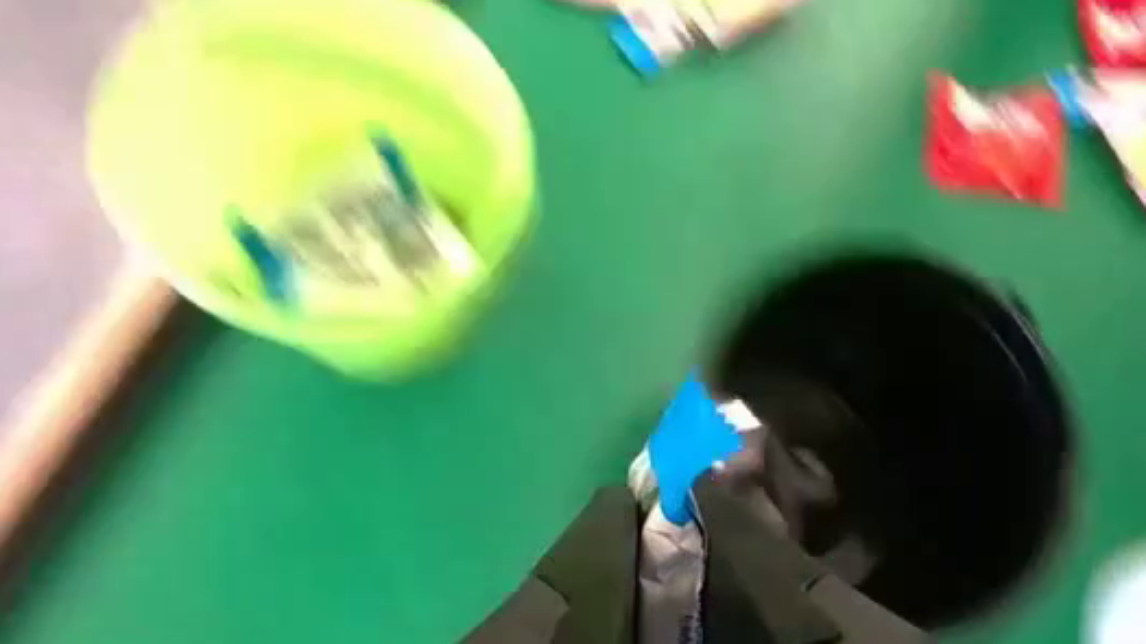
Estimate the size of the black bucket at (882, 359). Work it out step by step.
Actual span ≈ 14.0 cm
Edge pixels: (821, 258), (1003, 597)
Apparent span = √((1003 - 821)² + (597 - 258)²) = 385 px
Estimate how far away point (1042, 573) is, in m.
0.248
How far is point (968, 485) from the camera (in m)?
0.303
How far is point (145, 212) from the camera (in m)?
0.244
